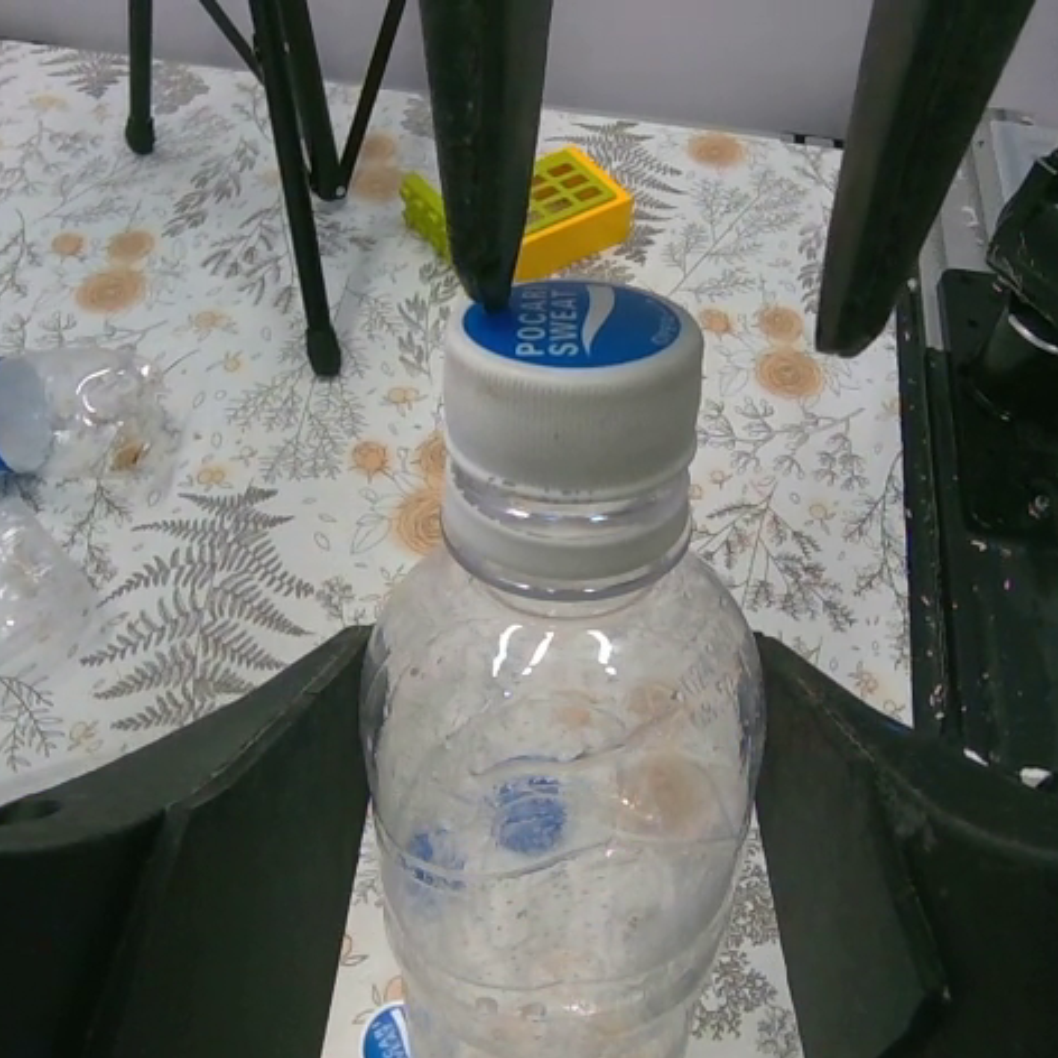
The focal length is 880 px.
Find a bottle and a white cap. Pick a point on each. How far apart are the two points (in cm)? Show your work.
Bottle: pixel (561, 689), depth ≈ 11.0 cm
White cap: pixel (572, 386), depth ≈ 8.9 cm
Gap in the image plane ≈ 3.4 cm
Depth gap = 11.0 - 8.9 = 2.1 cm
Distance = √(gap in the image plane² + depth gap²) = √(3.4² + 2.1²) = 4.0 cm
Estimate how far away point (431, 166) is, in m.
0.599
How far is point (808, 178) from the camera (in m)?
0.611
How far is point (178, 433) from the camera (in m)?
0.465
